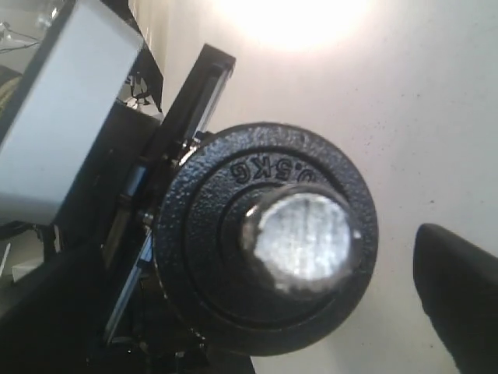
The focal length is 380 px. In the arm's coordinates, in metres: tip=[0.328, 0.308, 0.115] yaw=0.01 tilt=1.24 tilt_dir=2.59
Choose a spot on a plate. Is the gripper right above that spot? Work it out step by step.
Plate: at (210, 218)
Where the gripper would land: (492, 270)
Gap right in the picture: about 0.013 m (as if seen from straight overhead; perspective puts the point's pixel left of the landing spot)
Gap up in the picture: about 0.017 m
Picture right, in the arm's axes = (cos(yaw), sin(yaw)) = (cos(0.01), sin(0.01)) = (1.000, 0.010)
Picture up, in the arm's axes = (-sin(yaw), cos(yaw)) = (-0.010, 1.000)
Move = gap right * picture right + gap up * picture up = 0.013 * (1.000, 0.010) + 0.017 * (-0.010, 1.000) = (0.013, 0.017) m
Target = tip + move = (0.328, 0.308) + (0.013, 0.017) = (0.341, 0.325) m
Length of the move = sqrt(0.013^2 + 0.017^2) = 0.021 m
Lined up (within 0.02 m)? 0.021 >= 0.02, so no
